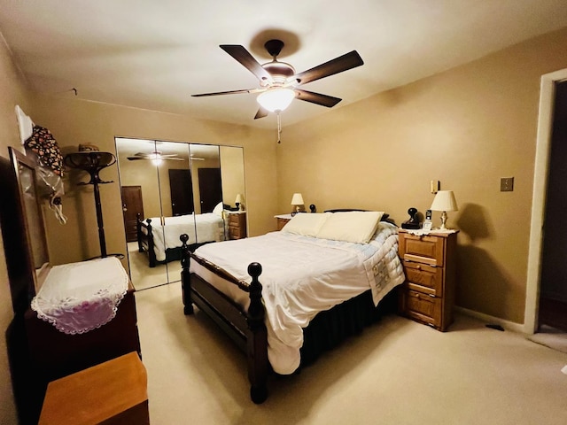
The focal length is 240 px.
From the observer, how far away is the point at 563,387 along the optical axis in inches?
63.3

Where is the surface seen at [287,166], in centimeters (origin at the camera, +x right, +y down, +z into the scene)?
(8, -88, 456)

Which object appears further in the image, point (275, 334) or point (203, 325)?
point (203, 325)

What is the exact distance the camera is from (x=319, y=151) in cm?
389

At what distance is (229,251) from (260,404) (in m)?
1.35

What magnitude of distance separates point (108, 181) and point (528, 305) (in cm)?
476

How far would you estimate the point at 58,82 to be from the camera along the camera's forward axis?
2.46 meters

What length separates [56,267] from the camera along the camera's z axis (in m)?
1.99

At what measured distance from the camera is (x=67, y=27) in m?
1.65

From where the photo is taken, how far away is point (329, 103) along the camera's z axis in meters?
2.20

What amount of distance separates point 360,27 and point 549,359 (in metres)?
2.91

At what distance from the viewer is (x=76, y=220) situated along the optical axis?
2957 mm

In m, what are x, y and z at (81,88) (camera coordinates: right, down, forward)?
(-2.22, -1.35, 2.63)

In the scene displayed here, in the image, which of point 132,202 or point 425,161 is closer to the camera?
point 425,161

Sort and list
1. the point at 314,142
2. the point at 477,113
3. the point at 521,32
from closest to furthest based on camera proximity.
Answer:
the point at 521,32 → the point at 477,113 → the point at 314,142

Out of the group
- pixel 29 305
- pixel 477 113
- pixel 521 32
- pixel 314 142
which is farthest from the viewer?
pixel 314 142

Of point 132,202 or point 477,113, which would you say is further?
point 132,202

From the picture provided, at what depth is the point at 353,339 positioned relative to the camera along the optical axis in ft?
7.25

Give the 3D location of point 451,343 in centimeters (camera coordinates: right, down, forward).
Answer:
(146, 114, 209)

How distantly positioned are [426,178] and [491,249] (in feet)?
3.03

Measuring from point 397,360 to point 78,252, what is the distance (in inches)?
145

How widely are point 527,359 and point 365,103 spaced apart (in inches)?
119

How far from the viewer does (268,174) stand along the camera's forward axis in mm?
4695
